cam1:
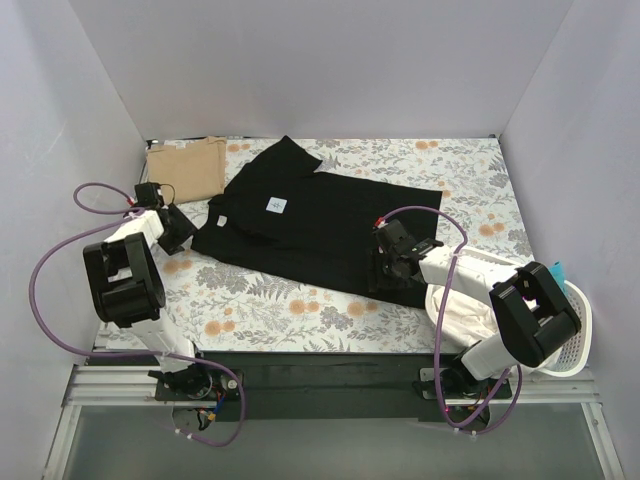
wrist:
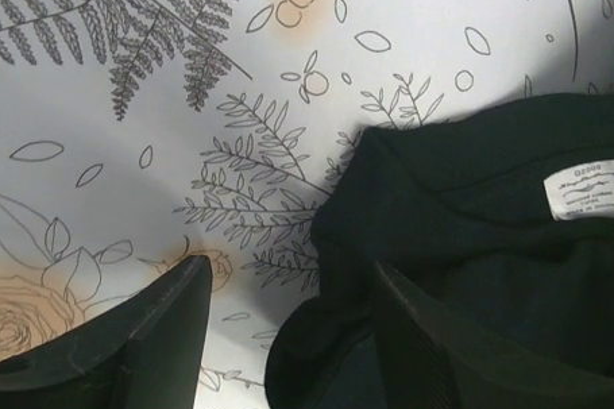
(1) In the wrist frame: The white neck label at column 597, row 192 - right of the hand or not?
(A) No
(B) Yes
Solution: (B) Yes
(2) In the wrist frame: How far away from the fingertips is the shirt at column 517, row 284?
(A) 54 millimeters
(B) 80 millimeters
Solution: (B) 80 millimeters
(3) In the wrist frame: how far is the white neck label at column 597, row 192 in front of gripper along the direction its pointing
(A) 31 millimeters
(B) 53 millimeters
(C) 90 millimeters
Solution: (A) 31 millimeters
